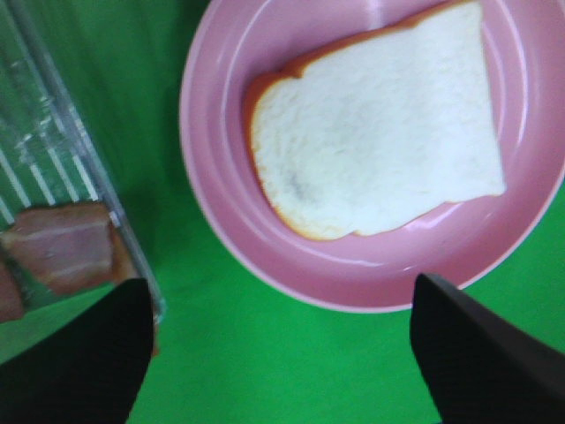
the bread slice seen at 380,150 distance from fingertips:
125 millimeters
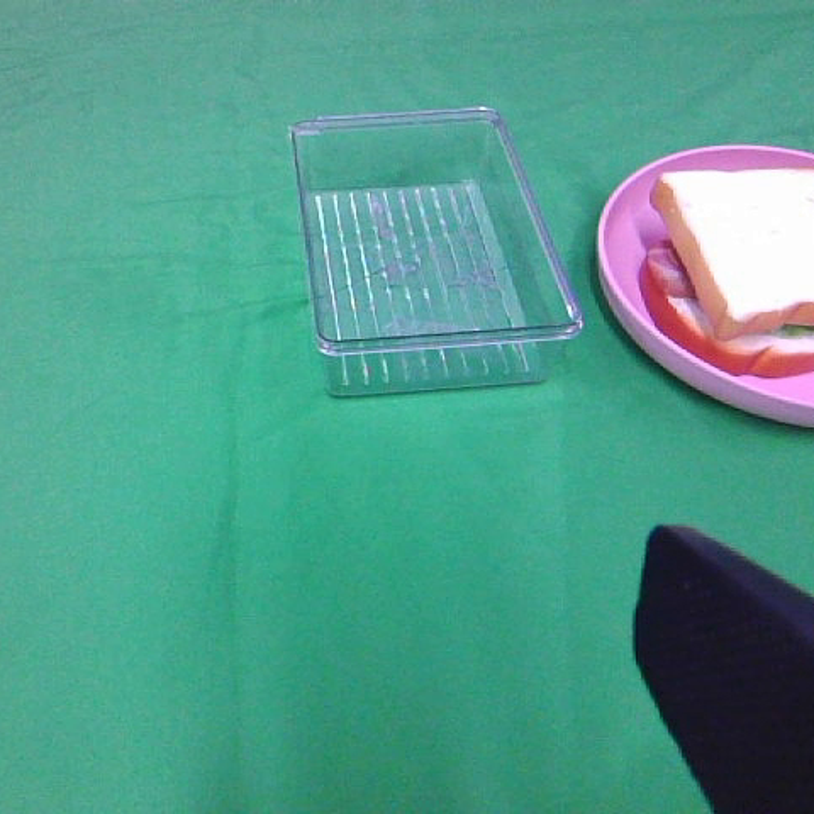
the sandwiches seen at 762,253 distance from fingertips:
426 millimeters
